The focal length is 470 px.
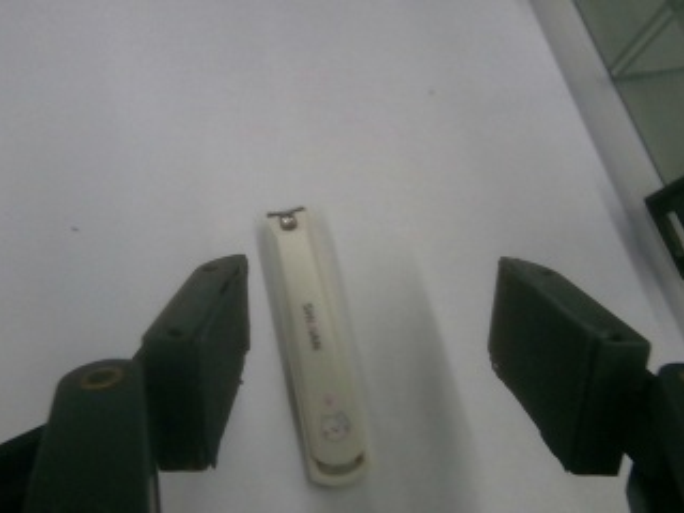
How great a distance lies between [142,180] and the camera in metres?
0.14

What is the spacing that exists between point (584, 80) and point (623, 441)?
0.13m

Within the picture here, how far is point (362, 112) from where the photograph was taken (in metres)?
0.15

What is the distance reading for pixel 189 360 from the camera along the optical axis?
0.212ft

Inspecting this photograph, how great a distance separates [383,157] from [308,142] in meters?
0.02

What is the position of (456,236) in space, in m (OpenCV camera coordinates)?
(0.034, -0.006, 0.142)

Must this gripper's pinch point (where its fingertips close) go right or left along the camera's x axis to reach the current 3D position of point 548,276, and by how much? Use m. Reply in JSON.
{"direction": "right", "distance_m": 0.033}

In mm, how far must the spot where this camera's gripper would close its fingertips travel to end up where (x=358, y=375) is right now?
30

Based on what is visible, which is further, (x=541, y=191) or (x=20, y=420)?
(x=541, y=191)

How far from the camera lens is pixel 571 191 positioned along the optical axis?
0.491 ft

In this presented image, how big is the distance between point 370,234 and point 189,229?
5.3cm

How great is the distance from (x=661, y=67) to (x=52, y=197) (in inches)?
7.22

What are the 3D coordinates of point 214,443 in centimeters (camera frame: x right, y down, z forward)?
(-1.9, 2.9, 7.0)

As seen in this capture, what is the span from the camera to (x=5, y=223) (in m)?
0.13

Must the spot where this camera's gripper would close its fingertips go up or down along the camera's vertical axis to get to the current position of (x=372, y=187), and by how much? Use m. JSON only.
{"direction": "up", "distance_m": 0.028}

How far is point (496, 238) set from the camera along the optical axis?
0.14 meters

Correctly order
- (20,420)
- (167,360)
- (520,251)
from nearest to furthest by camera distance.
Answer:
(167,360) < (20,420) < (520,251)

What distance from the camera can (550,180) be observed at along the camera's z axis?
150mm

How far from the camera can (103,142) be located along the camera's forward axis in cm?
14.0

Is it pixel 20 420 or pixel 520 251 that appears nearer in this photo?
pixel 20 420

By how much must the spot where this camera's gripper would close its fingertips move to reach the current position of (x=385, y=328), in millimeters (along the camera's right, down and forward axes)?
(7, 14, 19)

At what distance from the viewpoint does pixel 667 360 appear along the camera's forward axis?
136 mm

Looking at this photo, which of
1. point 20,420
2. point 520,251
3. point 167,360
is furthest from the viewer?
point 520,251

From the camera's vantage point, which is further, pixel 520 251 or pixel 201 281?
pixel 520 251

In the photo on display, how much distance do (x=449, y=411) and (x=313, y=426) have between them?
3.8 centimetres

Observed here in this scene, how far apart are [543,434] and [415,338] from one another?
5.3cm

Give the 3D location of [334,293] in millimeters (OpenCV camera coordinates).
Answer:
(-2, 11, 133)
